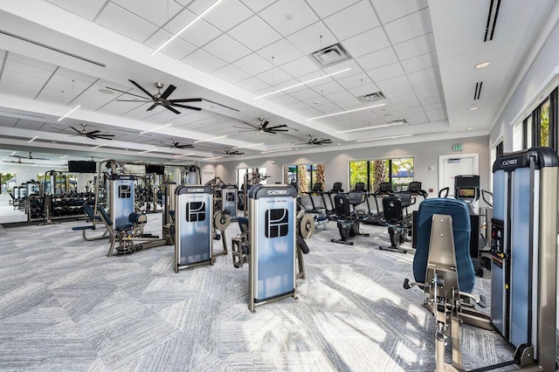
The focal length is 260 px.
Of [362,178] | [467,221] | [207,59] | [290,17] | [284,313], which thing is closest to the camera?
[467,221]

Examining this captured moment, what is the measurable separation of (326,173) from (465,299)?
10.7m

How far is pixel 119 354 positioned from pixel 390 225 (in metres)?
5.17

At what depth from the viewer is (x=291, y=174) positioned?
49.4 feet

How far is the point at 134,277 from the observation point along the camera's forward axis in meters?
4.03

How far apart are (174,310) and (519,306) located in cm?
326

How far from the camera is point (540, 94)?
3441 mm

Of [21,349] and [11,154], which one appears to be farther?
[11,154]

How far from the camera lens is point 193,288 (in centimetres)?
357

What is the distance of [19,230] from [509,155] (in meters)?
11.9

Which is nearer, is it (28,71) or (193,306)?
(193,306)

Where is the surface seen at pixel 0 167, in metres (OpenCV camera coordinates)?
(-13.33, -0.90, 12.38)

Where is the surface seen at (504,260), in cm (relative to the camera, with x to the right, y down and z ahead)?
(188, 62, 216)

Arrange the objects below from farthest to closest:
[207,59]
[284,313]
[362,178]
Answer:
[362,178], [207,59], [284,313]

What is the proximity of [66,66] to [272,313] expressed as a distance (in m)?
5.14

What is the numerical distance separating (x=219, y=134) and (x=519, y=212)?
10774 mm

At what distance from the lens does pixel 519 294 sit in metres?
2.04

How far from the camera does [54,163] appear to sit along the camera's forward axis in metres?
14.0

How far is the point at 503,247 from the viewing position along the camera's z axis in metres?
2.19

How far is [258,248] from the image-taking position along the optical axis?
2.95m

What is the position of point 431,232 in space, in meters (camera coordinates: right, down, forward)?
(1.29, 0.40, 2.20)

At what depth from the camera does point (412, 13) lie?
3477 mm
